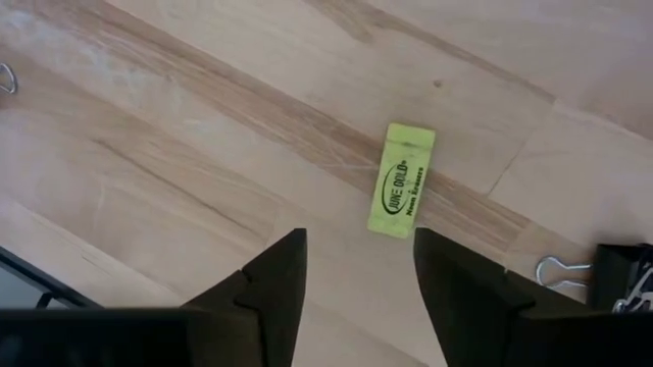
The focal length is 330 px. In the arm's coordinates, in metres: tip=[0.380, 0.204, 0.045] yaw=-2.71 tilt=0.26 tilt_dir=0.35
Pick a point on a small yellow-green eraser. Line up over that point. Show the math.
Small yellow-green eraser: pixel (409, 141)
Going straight down, the gripper lands at: (376, 196)
Gap right in the image ≈ 0.012 m
Gap up in the image ≈ 0.025 m
Image right, in the arm's axes = (cos(yaw), sin(yaw)) = (cos(-2.71), sin(-2.71)) = (-0.908, -0.418)
Image up, in the arm's axes = (-sin(yaw), cos(yaw)) = (0.418, -0.908)
Move = gap right × image right + gap up × image up = 0.012 × (-0.908, -0.418) + 0.025 × (0.418, -0.908) = (0.000, -0.028) m
Target = tip + move = (0.380, 0.204) + (0.000, -0.028) = (0.380, 0.176) m
Length of the move = √(0.000² + (-0.028)²) = 0.028 m
Lined up to begin with (within 0.02 m)? 0.028 ≥ 0.02, so no
